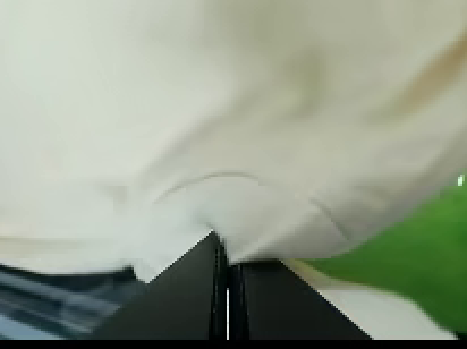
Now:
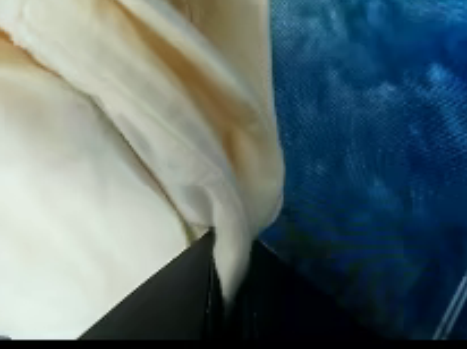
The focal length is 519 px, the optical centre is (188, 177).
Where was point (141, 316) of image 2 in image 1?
on the gripper
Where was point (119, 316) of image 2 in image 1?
on the gripper
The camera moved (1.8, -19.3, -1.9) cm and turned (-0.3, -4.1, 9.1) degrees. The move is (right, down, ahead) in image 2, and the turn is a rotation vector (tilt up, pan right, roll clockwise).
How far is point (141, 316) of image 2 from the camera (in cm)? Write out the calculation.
Match in image 1: it moves with the camera, so can't triangulate
Depth by eye ≈ 11.1 cm
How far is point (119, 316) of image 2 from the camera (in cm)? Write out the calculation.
Match in image 1: it moves with the camera, so can't triangulate
Depth by eye ≈ 11.1 cm
